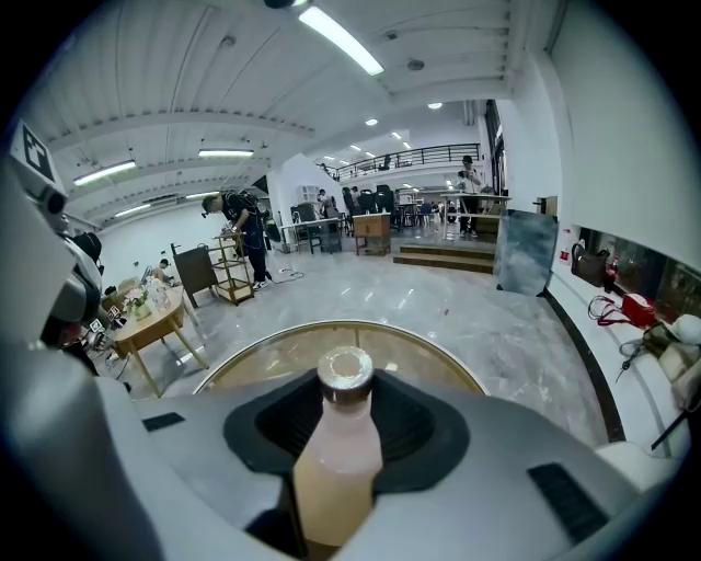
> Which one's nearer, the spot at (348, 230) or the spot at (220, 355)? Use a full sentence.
The spot at (348, 230) and the spot at (220, 355) differ in depth, and the closer of them is the spot at (220, 355).
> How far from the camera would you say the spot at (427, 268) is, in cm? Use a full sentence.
Along the camera's viewing axis, the spot at (427, 268) is 211 cm out.
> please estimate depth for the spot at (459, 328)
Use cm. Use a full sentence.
The z-distance from the camera to the spot at (459, 328) is 100 cm.
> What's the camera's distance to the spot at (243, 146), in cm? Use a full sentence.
The spot at (243, 146) has a depth from the camera of 263 cm.
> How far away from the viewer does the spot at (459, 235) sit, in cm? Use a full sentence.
The z-distance from the camera to the spot at (459, 235) is 287 cm.
